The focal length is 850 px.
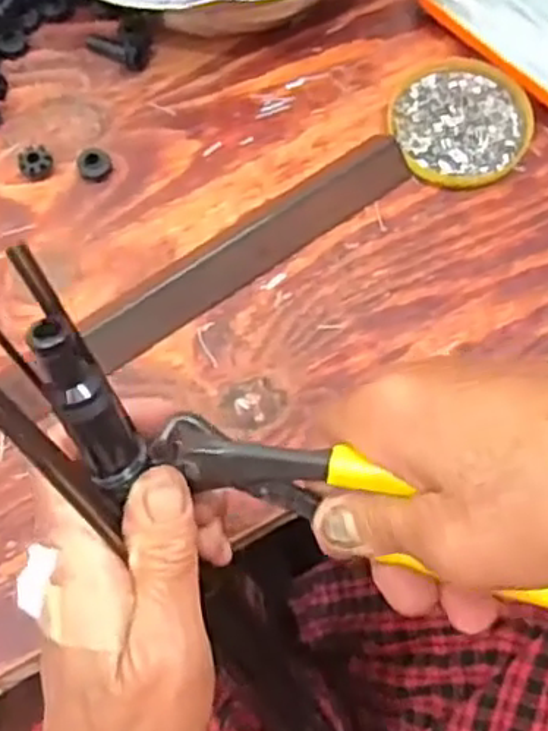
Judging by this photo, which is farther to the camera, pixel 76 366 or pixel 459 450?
pixel 76 366

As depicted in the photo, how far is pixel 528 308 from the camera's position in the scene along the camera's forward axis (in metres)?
0.463

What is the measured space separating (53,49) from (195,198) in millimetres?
150

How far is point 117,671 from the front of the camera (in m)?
0.267

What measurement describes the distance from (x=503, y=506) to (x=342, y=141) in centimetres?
33.4

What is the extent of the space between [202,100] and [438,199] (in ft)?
0.515

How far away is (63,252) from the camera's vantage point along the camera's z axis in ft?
1.611

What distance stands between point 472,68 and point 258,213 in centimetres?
16.4

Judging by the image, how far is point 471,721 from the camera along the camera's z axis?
0.499 meters

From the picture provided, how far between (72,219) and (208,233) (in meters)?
0.080

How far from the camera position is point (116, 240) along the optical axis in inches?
19.03

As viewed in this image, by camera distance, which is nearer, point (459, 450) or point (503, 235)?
point (459, 450)

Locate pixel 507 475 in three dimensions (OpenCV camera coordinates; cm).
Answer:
(5.9, 2.7, 21.5)

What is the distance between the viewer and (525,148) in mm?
495

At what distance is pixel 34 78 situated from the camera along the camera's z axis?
0.531m

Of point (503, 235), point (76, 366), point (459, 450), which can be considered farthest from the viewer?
point (503, 235)

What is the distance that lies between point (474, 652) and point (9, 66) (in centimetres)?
45.9

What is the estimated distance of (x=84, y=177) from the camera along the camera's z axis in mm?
499

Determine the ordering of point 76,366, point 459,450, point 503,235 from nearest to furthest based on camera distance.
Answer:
point 459,450, point 76,366, point 503,235

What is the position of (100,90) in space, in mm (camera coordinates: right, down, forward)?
(-107, -171, 526)

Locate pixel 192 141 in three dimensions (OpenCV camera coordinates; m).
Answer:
(-0.048, -0.135, 0.508)

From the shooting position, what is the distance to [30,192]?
0.500m

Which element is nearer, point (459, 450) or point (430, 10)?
point (459, 450)
